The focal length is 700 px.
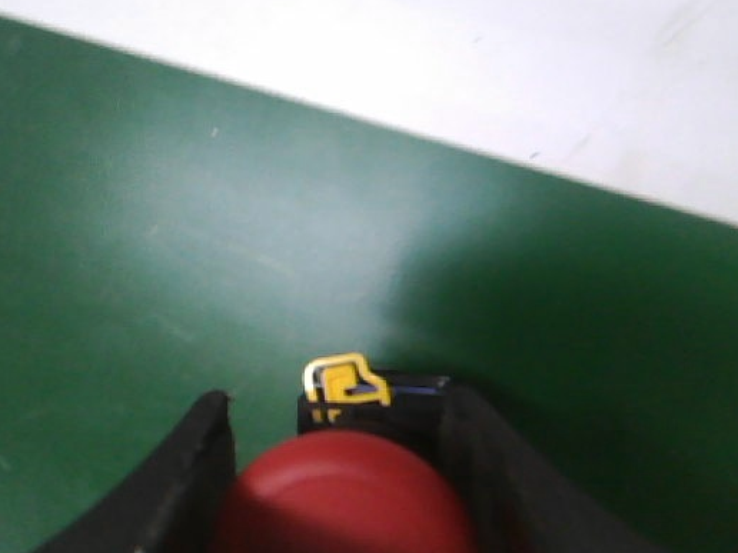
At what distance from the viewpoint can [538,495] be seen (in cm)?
8.3

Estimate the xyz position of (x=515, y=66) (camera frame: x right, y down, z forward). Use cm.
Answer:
(5.2, -7.5, 25.4)

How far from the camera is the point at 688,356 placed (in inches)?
6.93

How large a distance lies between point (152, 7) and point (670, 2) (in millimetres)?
191

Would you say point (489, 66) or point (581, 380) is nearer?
point (581, 380)

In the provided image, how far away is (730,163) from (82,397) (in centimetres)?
21.9

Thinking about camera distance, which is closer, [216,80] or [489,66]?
[216,80]

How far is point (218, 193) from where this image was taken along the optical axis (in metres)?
0.19

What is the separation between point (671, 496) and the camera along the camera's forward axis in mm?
177

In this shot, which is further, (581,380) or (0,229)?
(0,229)

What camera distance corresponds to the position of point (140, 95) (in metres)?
0.20

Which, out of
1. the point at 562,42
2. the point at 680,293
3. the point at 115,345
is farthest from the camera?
the point at 562,42

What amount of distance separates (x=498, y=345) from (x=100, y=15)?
207 millimetres

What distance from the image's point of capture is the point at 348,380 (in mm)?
124

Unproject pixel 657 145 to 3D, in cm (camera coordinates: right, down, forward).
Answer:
(9.9, -4.5, 24.7)

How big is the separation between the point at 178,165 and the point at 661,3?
0.17m

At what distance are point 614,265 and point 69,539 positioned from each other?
0.468ft

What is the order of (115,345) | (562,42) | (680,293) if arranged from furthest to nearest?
(562,42) > (115,345) > (680,293)

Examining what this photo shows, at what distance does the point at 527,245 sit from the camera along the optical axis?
18.1 centimetres

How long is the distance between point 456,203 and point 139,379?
10.0 cm

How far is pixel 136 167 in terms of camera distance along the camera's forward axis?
0.644 ft

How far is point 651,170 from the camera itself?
0.25m

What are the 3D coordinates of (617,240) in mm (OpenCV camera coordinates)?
(61, -9, 178)
